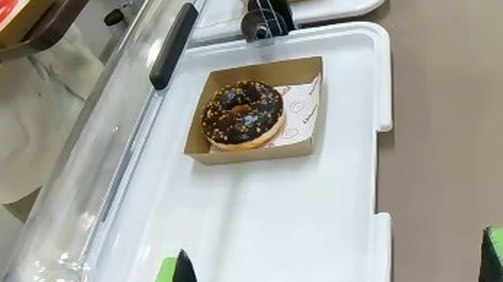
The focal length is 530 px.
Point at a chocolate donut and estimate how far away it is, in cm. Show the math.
Pixel: (244, 113)
Edges: (202, 115), (283, 115)
Apparent size = 283 - 202 = 81 px
True size: about 9.1 cm
Depth = focal length * true size / apparent size = 530 * 9.1 / 81 = 59.5 cm
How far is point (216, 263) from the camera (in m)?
0.465
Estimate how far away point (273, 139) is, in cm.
54.6
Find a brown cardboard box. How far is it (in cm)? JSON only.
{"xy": [293, 71], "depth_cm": 60.6}
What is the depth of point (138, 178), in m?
0.571
